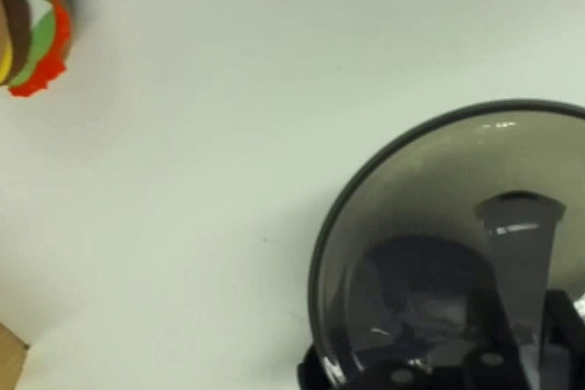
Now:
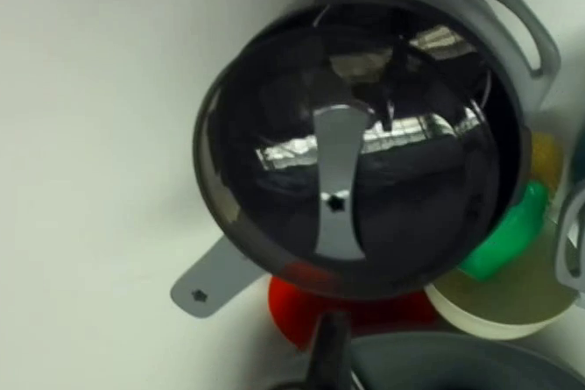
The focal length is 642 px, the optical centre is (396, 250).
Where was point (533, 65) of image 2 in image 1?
hidden
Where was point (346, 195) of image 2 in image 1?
out of view
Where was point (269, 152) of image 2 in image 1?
out of view
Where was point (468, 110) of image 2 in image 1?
hidden
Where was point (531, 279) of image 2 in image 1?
out of view
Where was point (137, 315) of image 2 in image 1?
out of view
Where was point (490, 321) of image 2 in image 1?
out of view
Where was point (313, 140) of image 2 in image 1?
out of view
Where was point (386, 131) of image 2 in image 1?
out of view
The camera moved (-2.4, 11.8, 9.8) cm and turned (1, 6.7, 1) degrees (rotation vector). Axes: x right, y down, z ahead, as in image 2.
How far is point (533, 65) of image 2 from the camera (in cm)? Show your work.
In image 1: hidden, so can't triangulate
Estimated depth ≈ 27.1 cm
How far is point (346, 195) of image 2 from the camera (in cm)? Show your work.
In image 1: out of view, so can't triangulate
Estimated depth ≈ 22.3 cm
